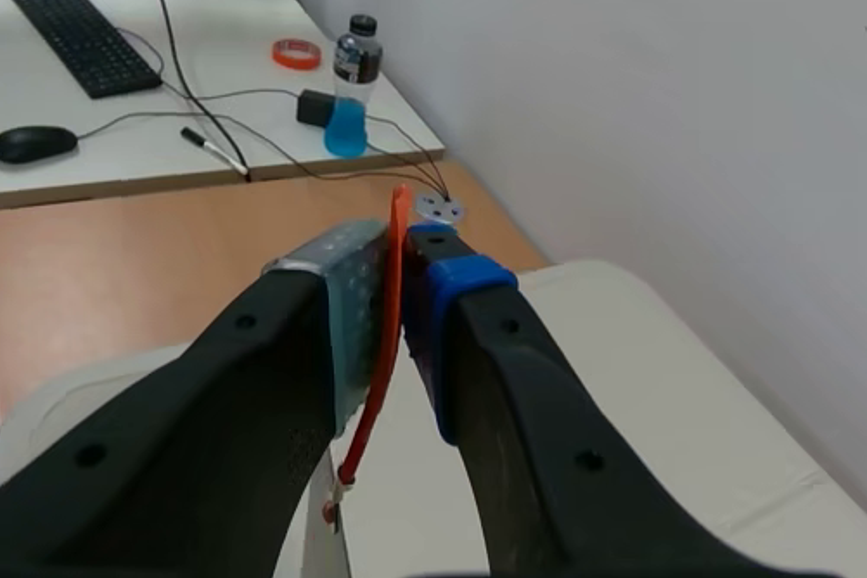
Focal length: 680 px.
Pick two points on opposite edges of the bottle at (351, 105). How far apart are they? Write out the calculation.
Real size: about 22.5 cm
Edge pixels: (344, 156), (364, 14)
Size in pixels = sqrt((364 - 344)^2 + (156 - 14)^2) = 143 px
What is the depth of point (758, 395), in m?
0.730
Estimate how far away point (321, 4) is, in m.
1.519
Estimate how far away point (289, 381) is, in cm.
9.0
